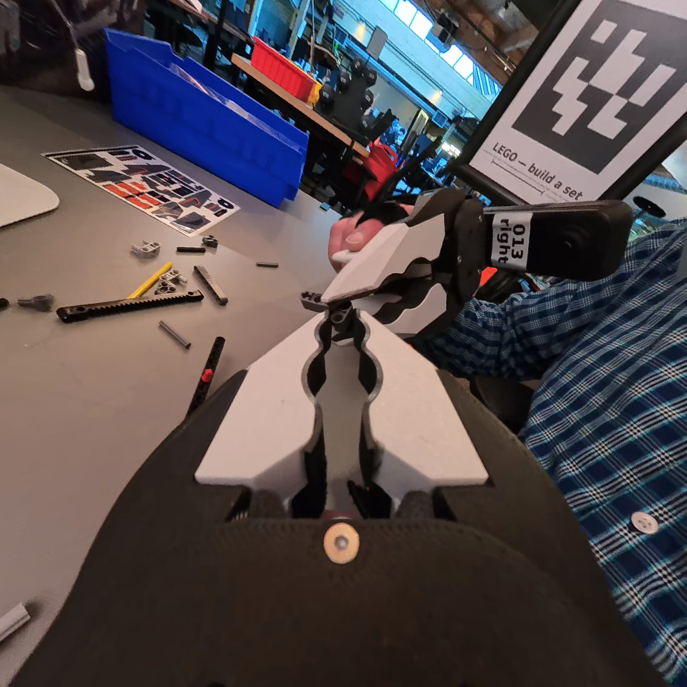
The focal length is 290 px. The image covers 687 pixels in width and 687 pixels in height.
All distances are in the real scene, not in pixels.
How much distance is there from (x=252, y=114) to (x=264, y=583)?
766 millimetres

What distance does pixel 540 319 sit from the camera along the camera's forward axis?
14.91 inches

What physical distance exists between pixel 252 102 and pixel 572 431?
2.440 ft

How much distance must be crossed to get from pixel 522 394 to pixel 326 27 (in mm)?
7210

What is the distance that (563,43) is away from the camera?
1.303ft

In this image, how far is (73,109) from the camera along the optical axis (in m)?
0.394

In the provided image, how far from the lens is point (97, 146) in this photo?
36.3 centimetres

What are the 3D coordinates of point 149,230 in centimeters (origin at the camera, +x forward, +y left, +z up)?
(30.8, 20.8, 12.1)

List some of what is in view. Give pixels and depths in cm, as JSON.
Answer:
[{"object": "small dark grey connector", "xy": [340, 318], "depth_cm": 14.2}, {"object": "tabletop", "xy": [93, 371], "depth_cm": 18.7}]

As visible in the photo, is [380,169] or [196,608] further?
[380,169]

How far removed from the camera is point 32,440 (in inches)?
5.92

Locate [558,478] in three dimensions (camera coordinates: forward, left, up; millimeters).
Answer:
(203, -151, -95)

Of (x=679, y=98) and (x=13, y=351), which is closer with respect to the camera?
(x=13, y=351)

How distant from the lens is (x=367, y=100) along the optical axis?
4.964ft

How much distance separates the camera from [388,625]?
4.1 centimetres

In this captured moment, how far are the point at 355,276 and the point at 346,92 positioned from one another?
186.2cm

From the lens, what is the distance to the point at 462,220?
195 mm

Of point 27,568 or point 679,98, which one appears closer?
point 27,568
